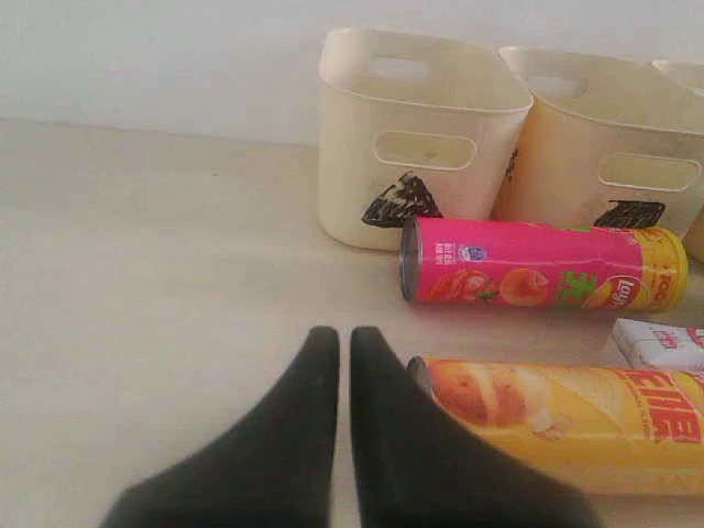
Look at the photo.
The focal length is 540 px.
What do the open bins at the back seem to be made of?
Cream-coloured plastic
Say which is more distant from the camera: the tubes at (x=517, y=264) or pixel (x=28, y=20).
Pixel (x=28, y=20).
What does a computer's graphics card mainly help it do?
Draw images on the screen
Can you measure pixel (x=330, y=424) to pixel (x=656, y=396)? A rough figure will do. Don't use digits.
Twenty-seven centimetres.
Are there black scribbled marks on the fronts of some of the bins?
Yes, at least two of the bins have black scribbled marks on the front.
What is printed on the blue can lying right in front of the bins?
The can lying in front of the bins is mostly pink, not blue, and it has pictures of fruit and a Lay's logo on it.
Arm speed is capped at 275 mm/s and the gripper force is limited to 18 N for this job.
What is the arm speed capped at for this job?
The arm speed is capped at 275 mm/s.
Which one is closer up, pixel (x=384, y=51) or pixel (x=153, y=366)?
Pixel (x=153, y=366).
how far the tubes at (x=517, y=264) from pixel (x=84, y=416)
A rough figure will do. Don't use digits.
Thirty centimetres.
